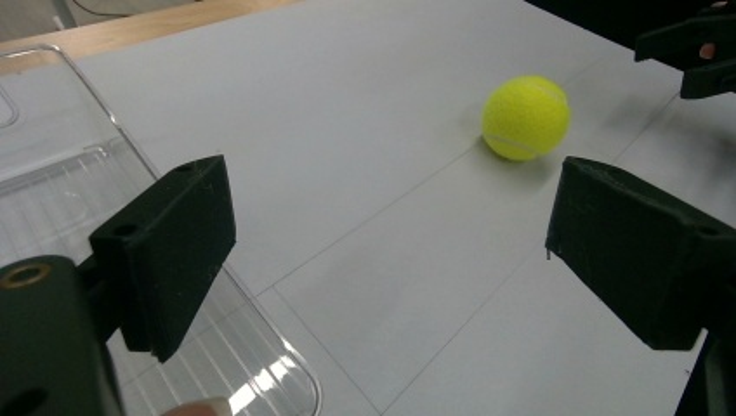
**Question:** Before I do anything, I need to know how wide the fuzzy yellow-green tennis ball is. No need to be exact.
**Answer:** roughly 0.06 metres

